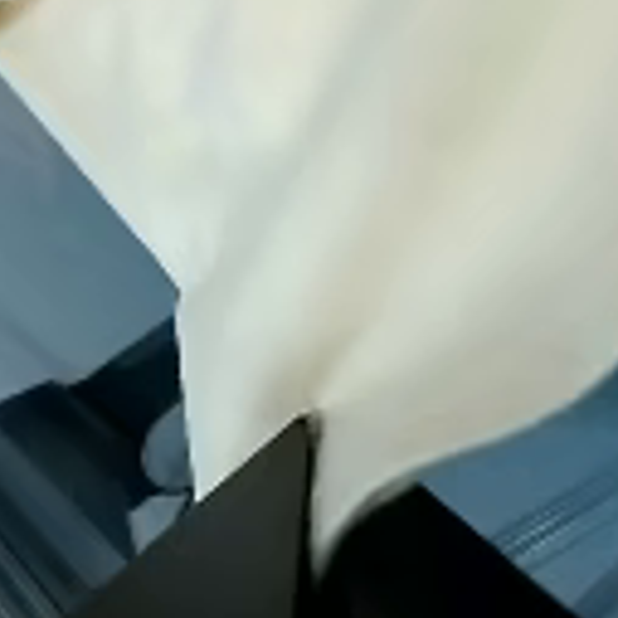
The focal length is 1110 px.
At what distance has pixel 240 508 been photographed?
0.156 metres

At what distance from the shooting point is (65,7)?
25.4 cm

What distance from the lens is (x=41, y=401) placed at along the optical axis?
458mm

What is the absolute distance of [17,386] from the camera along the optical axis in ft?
1.580
